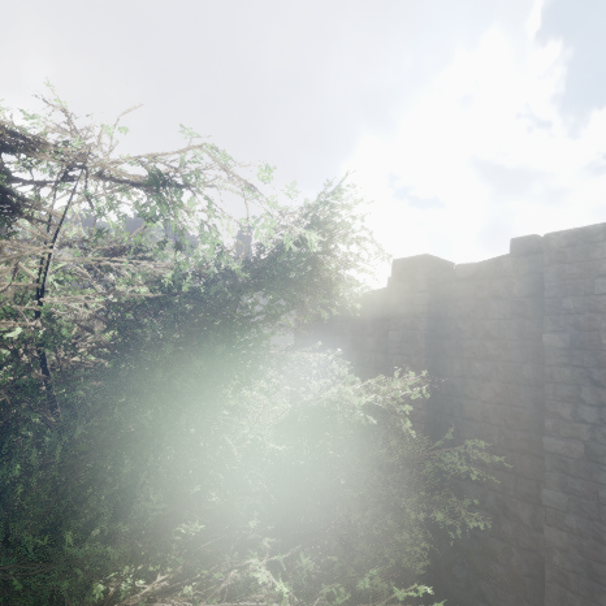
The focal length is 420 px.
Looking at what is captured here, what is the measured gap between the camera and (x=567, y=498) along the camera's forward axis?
697 centimetres

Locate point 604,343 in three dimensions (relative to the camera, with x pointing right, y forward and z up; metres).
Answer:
(5.39, 6.90, -0.74)

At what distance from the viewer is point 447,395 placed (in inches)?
390

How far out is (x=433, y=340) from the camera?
10435mm

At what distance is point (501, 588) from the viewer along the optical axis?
26.5 ft

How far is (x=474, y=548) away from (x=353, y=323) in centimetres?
704

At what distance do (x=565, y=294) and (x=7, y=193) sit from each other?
8427mm

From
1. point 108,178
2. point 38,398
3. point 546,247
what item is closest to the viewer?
point 108,178

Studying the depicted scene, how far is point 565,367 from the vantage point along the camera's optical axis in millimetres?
7382

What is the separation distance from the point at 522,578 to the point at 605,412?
3903mm

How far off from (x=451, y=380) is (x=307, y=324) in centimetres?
617

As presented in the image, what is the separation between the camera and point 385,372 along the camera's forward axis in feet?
38.7

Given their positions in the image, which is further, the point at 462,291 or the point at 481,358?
the point at 462,291

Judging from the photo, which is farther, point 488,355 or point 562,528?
point 488,355

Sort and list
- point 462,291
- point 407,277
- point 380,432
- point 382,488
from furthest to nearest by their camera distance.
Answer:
1. point 407,277
2. point 462,291
3. point 380,432
4. point 382,488

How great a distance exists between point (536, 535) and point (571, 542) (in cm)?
94

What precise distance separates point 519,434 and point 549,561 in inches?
91.6

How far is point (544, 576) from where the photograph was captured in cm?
744

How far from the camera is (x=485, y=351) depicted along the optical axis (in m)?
9.23

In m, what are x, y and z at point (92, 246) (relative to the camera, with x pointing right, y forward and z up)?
(-3.41, 7.29, 0.90)

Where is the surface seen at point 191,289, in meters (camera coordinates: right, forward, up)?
(-0.90, 3.58, 0.10)

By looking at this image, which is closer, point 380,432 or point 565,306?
point 380,432

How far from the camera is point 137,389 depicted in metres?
3.74
